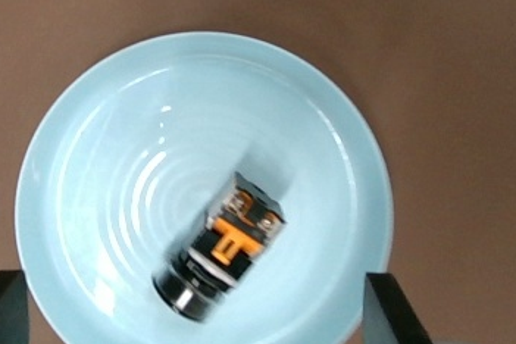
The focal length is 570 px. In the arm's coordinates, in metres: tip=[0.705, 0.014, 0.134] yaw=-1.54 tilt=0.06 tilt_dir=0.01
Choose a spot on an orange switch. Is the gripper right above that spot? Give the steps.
Orange switch: pixel (221, 253)
Going straight down, the gripper lands at: (210, 214)
Offset right in the picture ~ 0.004 m
Offset up in the picture ~ -0.017 m
Picture right, in the arm's axes = (cos(yaw), sin(yaw)) = (cos(-1.54), sin(-1.54)) = (0.031, -1.000)
Picture up, in the arm's axes = (-sin(yaw), cos(yaw)) = (1.000, 0.031)
Move = offset right * picture right + offset up * picture up = 0.004 * (0.031, -1.000) + (-0.017) * (1.000, 0.031) = (-0.017, -0.005) m
New position = tip + move = (0.705, 0.014) + (-0.017, -0.005) = (0.688, 0.009) m
Length of the move = sqrt((-0.017)**2 + (-0.005)**2) = 0.018 m
Lined up (within 0.02 m)? 0.018 < 0.02, so yes
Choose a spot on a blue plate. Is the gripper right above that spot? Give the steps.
Blue plate: pixel (74, 172)
Going straight down, the gripper lands at: (210, 214)
Offset right in the picture ~ -0.070 m
Offset up in the picture ~ 0.017 m
Picture right, in the arm's axes = (cos(yaw), sin(yaw)) = (cos(-1.54), sin(-1.54)) = (0.031, -1.000)
Picture up, in the arm's axes = (-sin(yaw), cos(yaw)) = (1.000, 0.031)
Move = offset right * picture right + offset up * picture up = -0.070 * (0.031, -1.000) + 0.017 * (1.000, 0.031) = (0.015, 0.071) m
New position = tip + move = (0.705, 0.014) + (0.015, 0.071) = (0.720, 0.085) m
Length of the move = sqrt(0.015**2 + 0.071**2) = 0.073 m
Lined up (within 0.02 m)? 0.073 >= 0.02, so no
